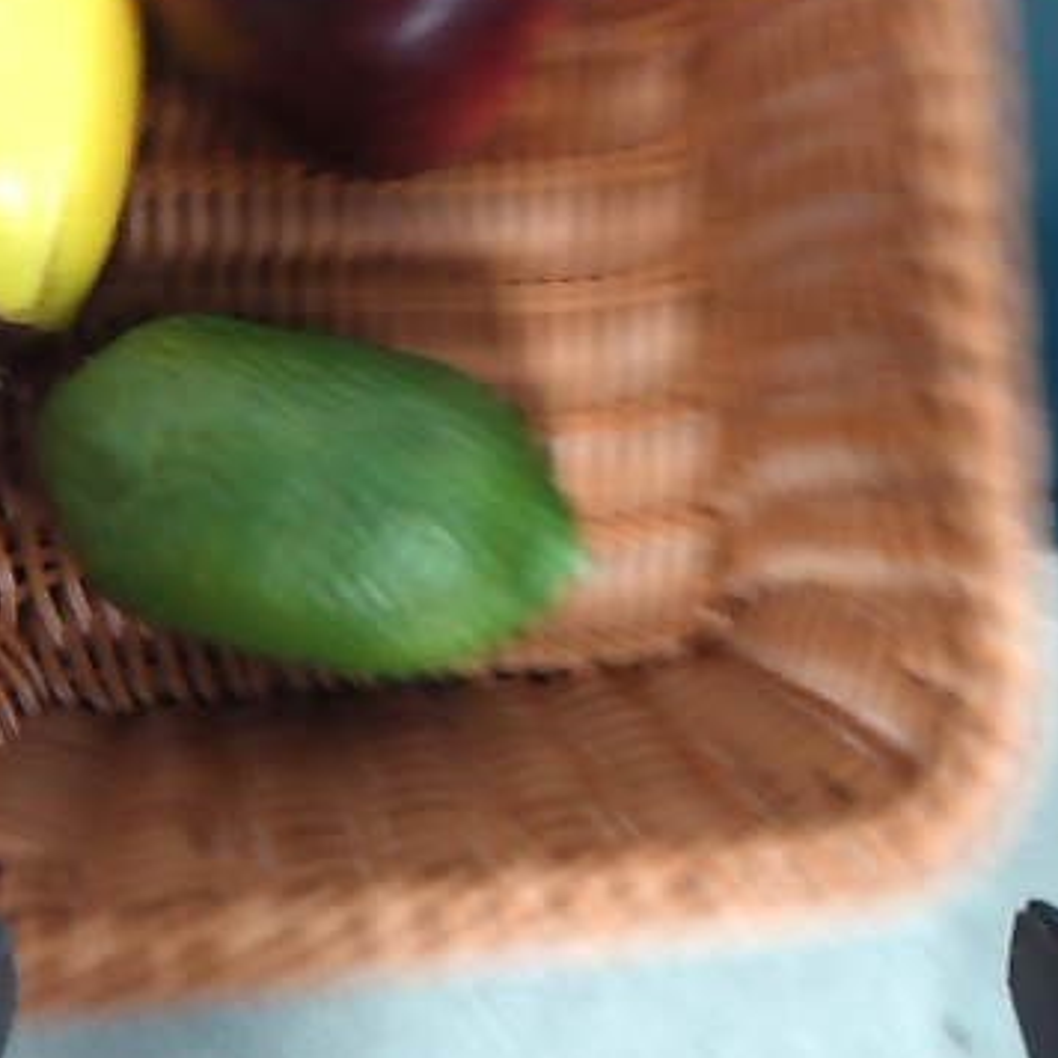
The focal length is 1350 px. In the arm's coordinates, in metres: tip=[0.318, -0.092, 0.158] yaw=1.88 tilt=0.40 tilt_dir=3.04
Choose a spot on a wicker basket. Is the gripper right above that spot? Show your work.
Wicker basket: pixel (723, 251)
Spot straight below the gripper: (434, 818)
Offset right in the image ≈ 0.058 m
Offset up in the image ≈ 0.098 m
Image right, in the arm's axes = (cos(yaw), sin(yaw)) = (cos(1.88), sin(1.88)) = (-0.304, 0.953)
Image up, in the arm's axes = (-sin(yaw), cos(yaw)) = (-0.953, -0.304)
Move = offset right × image right + offset up × image up = 0.058 × (-0.304, 0.953) + 0.098 × (-0.953, -0.304) = (-0.111, 0.025) m
Target = tip + move = (0.318, -0.092) + (-0.111, 0.025) = (0.207, -0.067) m
Distance to move = √((-0.111)² + 0.025²) = 0.114 m
Lined up (within 0.02 m)? 0.114 ≥ 0.02, so no
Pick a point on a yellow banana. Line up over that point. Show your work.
Yellow banana: pixel (10, 13)
Spot straight below the gripper: (434, 818)
Offset right in the image ≈ -0.060 m
Offset up in the image ≈ 0.117 m
Image right, in the arm's axes = (cos(yaw), sin(yaw)) = (cos(1.88), sin(1.88)) = (-0.304, 0.953)
Image up, in the arm's axes = (-sin(yaw), cos(yaw)) = (-0.953, -0.304)
Move = offset right × image right + offset up × image up = -0.060 × (-0.304, 0.953) + 0.117 × (-0.953, -0.304) = (-0.093, -0.093) m
Target = tip + move = (0.318, -0.092) + (-0.093, -0.093) = (0.225, -0.185) m
Distance to move = √((-0.093)² + (-0.093)²) = 0.132 m
Lined up before the move (within 0.02 m)? 0.132 ≥ 0.02, so no
